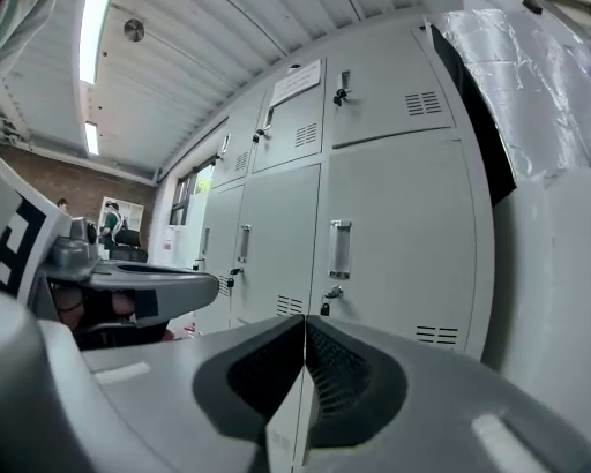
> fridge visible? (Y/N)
N
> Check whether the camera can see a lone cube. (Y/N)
N
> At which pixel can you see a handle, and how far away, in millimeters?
(339, 247), 315 mm
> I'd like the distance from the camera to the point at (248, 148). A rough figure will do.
Looks like 590 mm.
